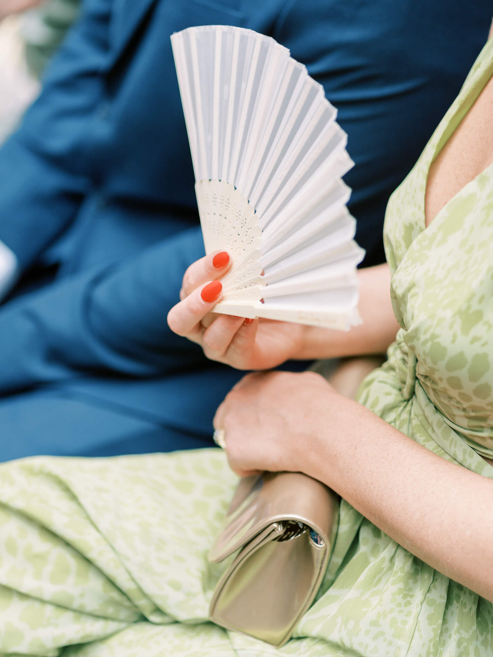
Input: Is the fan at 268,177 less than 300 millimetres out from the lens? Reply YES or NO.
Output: NO
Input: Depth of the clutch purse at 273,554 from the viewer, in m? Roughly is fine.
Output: 0.62 metres
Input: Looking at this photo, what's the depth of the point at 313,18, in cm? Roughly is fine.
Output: 74 centimetres
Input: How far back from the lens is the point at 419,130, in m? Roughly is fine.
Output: 0.78 metres
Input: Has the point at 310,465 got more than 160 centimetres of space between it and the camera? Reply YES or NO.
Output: NO
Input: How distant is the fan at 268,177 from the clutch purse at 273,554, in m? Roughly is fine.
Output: 0.28 metres
